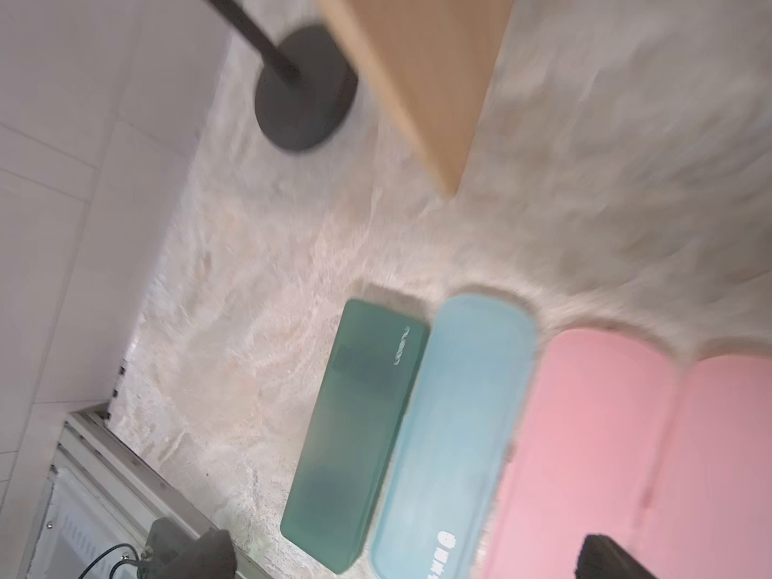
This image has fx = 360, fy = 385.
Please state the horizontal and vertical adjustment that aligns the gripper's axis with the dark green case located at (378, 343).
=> Left by 2.4 cm / down by 5.3 cm.
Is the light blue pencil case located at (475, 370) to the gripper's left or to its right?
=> Right.
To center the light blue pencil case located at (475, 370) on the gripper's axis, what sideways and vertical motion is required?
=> Right by 5.3 cm / down by 5.6 cm.
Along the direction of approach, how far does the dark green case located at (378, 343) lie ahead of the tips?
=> Roughly 21.6 cm.
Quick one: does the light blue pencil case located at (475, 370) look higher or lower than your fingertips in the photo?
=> Higher.
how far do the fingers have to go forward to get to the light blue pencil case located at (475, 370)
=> Roughly 17.9 cm.
